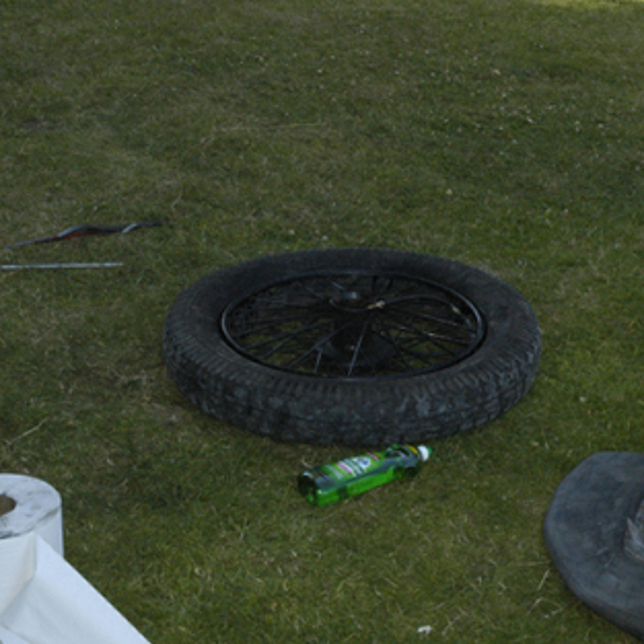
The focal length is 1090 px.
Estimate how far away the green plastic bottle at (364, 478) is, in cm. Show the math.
Edges: (299, 492), (431, 452)
Real size: about 41.1 cm
Apparent size = sqrt((431 - 299)^2 + (492 - 452)^2) = 138 px
Depth = focal length * real size / apparent size = 1090 * 41.1 / 138 = 324.6 cm
